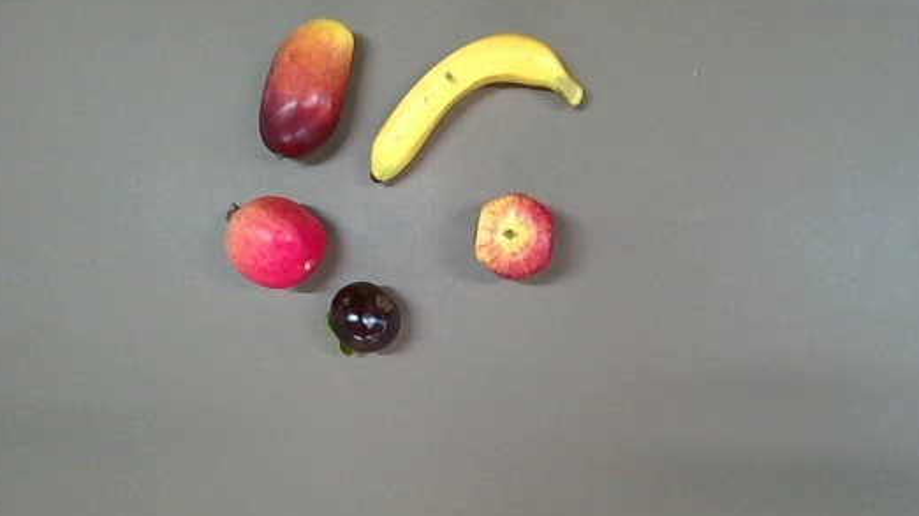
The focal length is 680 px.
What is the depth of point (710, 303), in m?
0.592
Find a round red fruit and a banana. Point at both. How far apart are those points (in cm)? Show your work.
Round red fruit: at (273, 236), depth ≈ 55.5 cm
Banana: at (500, 58), depth ≈ 56.2 cm
Offset across the image ≈ 23.7 cm
Depth offset = 56.2 − 55.5 = 0.7 cm
Straight-line distance = √(offset across the image² + depth offset²) = √(23.7² + 0.7²) = 23.7 cm
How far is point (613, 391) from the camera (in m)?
0.602
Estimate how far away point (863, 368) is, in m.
0.584
